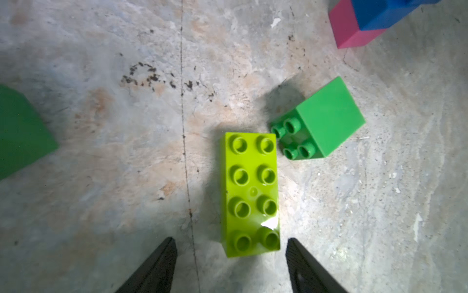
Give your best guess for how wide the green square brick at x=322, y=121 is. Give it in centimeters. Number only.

3.2

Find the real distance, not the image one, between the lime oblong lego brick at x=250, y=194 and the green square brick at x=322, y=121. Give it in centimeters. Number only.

5.7

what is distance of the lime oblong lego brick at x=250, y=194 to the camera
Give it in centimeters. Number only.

9.3

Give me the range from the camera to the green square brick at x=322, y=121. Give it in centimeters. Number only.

9.6

